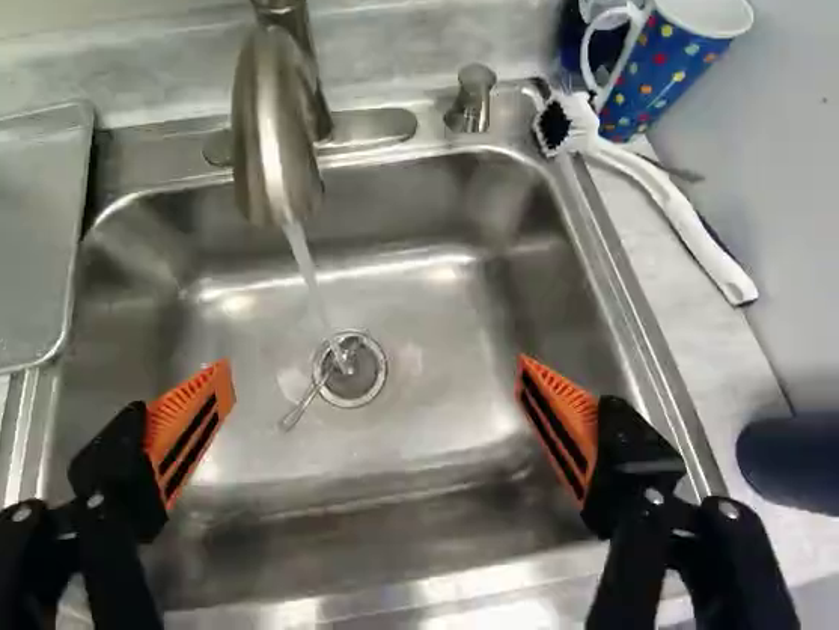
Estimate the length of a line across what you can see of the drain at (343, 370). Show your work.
True size ~ 11.0 cm
Opposite edges: (314, 370), (386, 370)
Apparent size = 386 - 314 = 72 px
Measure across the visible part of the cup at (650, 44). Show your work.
True size ~ 10.5 cm
Opposite edges: (615, 8), (691, 85)
Apparent size = sqrt((691 - 615)**2 + (85 - 8)**2) = 108 px
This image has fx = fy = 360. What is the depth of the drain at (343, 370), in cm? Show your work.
Depth = focal length * true size / apparent size = 360 * 11.0 / 72 = 55.0 cm
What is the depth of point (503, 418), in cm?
50.5
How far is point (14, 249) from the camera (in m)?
0.387
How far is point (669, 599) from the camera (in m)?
0.270
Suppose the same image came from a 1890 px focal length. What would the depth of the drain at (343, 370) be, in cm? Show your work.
Depth = focal length * true size / apparent size = 1890 * 11.0 / 72 = 288.8 cm
